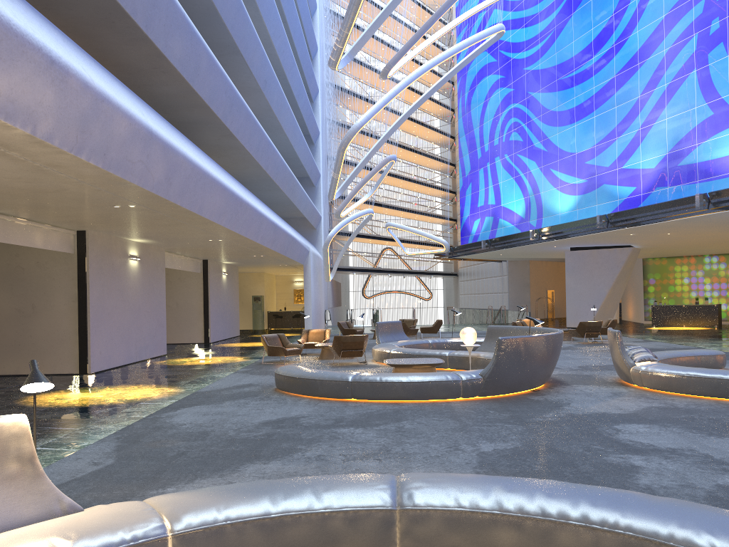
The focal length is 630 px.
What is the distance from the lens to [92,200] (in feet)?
35.9

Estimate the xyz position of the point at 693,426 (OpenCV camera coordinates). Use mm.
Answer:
(4002, 1598, 7686)

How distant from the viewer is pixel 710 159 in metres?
21.3

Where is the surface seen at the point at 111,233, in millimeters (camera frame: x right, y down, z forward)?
(-6454, -1557, 16090)

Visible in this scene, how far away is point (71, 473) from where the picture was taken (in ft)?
20.0

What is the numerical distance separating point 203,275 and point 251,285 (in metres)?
12.6

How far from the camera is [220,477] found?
5.85m

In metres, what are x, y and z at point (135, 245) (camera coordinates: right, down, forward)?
(-6.53, -1.42, 18.00)

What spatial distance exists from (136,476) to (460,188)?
36541 millimetres

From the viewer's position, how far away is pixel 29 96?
21.1 feet

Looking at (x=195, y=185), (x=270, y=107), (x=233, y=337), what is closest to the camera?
(x=195, y=185)

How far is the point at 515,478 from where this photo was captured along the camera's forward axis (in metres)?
4.15

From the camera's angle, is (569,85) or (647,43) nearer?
(647,43)

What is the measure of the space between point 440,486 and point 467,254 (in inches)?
1362

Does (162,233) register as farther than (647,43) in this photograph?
No

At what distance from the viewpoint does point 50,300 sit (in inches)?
594

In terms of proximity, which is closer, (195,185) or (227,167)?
(195,185)

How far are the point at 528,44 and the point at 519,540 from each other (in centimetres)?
3289

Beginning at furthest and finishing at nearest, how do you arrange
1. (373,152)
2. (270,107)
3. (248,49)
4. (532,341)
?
(373,152) > (270,107) > (248,49) > (532,341)

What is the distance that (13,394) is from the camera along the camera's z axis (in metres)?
11.9

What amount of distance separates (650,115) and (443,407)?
19523 mm

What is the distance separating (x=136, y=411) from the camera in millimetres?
9672

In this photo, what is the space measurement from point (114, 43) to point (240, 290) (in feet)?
87.5
